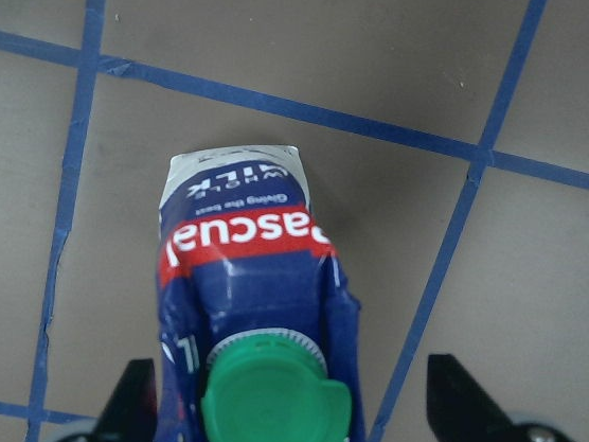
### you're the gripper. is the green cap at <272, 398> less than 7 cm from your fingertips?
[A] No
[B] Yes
[B]

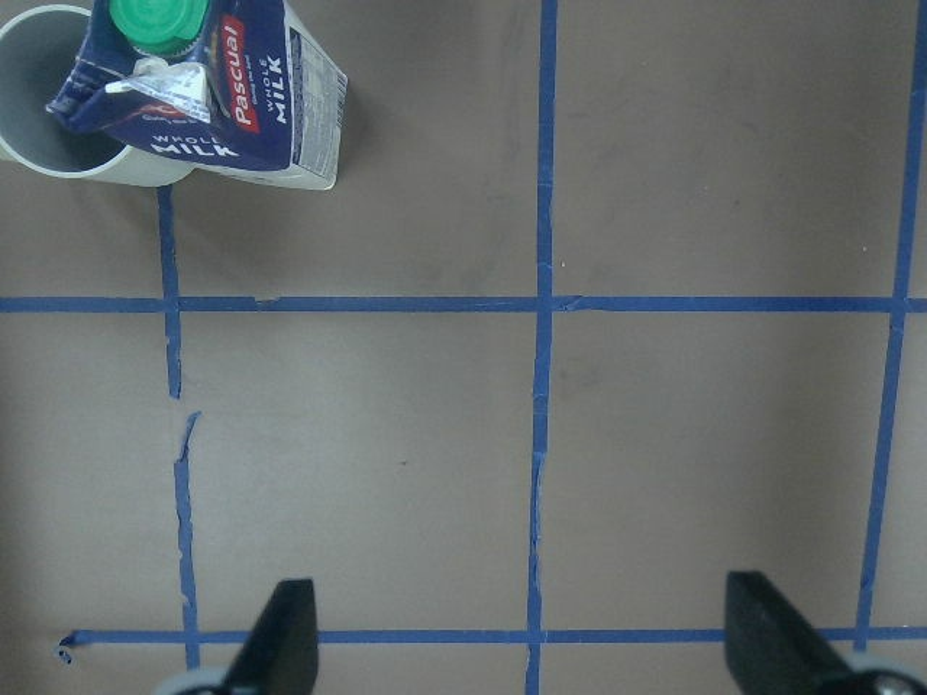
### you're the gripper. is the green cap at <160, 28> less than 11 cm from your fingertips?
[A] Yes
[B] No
[B]

